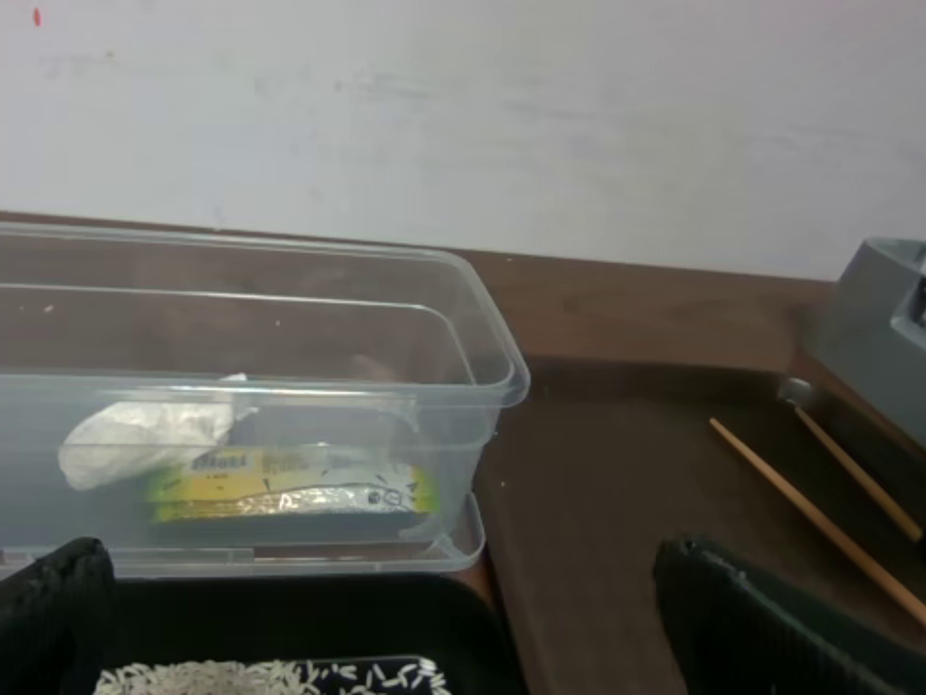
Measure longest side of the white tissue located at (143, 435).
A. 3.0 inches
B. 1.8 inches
A.
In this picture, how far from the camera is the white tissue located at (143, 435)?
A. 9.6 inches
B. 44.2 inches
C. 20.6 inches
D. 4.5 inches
A.
